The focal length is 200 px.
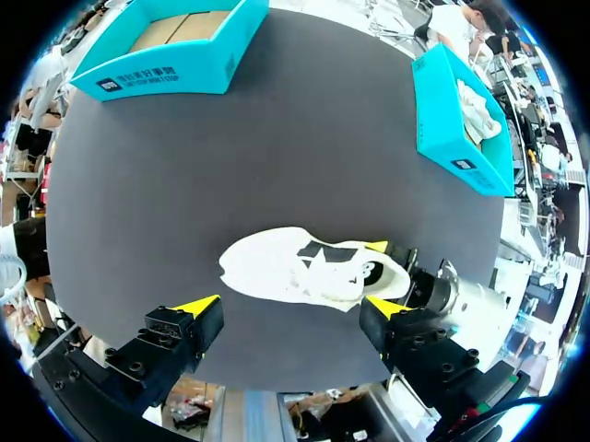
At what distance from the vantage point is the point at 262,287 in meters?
0.257

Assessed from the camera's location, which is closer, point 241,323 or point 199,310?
point 199,310

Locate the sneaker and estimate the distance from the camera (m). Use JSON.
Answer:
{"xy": [296, 268], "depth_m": 0.255}

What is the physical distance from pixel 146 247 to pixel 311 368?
0.443 m

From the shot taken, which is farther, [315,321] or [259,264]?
[315,321]

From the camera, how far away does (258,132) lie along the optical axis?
0.297 metres

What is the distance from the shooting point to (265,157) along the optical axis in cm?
30.5

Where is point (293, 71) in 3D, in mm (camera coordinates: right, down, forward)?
(0, -298, 290)

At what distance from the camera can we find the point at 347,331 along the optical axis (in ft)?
1.216

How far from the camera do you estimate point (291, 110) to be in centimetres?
30.1

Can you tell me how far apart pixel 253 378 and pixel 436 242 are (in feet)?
1.819

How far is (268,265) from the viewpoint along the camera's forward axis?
25.8cm

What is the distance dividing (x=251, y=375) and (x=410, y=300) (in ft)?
1.247

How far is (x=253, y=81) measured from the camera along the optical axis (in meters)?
0.282

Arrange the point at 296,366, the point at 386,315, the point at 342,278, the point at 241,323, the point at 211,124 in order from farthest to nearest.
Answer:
the point at 296,366
the point at 241,323
the point at 211,124
the point at 342,278
the point at 386,315

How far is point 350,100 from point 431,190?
0.271 m

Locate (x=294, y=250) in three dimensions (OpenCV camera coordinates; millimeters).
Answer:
(2, 36, 271)

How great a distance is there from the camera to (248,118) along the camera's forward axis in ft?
0.956
